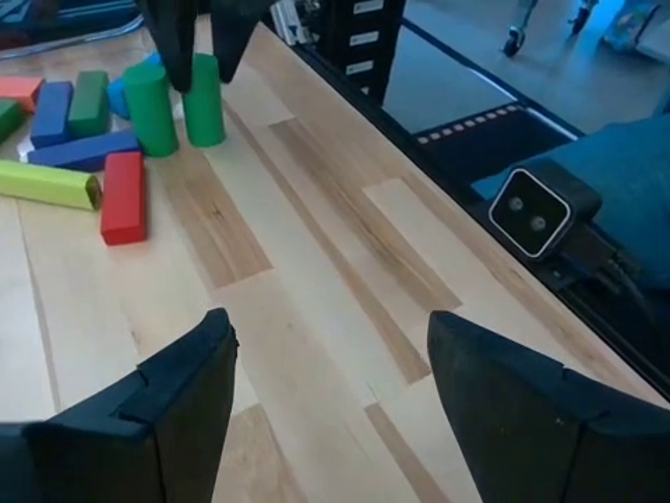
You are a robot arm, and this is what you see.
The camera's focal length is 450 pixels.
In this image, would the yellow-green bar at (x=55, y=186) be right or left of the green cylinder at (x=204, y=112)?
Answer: Left.
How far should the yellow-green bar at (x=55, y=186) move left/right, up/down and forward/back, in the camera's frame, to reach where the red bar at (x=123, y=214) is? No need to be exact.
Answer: 5cm to the right; 2cm down; 1cm back.
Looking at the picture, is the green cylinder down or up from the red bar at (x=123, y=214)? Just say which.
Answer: Up.
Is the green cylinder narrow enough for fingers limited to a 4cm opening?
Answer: Yes.
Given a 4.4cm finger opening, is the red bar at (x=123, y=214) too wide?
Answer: No.
